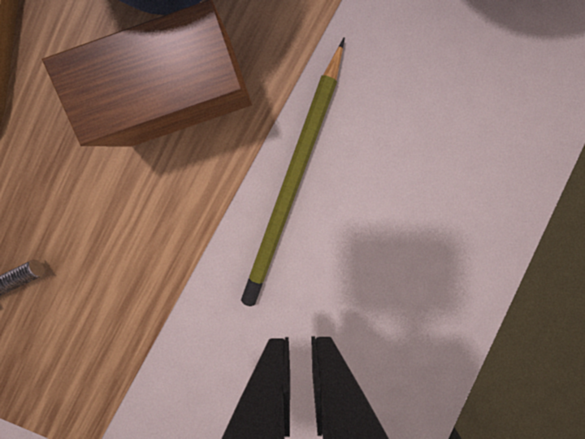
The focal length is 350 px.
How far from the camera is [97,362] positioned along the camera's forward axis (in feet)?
0.661

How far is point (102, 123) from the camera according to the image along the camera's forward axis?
0.131 m

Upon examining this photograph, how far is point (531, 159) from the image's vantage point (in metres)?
0.188

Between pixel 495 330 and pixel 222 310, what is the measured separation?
0.161m

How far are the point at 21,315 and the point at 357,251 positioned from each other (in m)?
0.190

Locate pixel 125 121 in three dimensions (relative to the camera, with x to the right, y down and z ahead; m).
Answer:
(-0.062, -0.037, 0.131)

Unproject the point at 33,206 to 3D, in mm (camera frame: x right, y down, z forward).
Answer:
(-135, -7, 183)

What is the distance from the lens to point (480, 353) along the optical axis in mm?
210

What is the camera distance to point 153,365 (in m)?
0.204

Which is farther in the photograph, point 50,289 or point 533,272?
point 533,272

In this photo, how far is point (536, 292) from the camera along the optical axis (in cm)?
121.7

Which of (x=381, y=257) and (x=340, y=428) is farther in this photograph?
(x=381, y=257)

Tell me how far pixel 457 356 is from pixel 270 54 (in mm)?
200

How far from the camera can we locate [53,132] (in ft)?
0.577

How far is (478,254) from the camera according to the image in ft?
0.648

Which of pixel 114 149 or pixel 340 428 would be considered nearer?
pixel 340 428

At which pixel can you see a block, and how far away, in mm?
(149, 79), 128 mm

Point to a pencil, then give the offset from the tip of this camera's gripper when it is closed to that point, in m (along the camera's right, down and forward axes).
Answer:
(292, 178), offset (-0.003, -0.069, 0.054)

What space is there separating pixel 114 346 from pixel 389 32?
0.224m
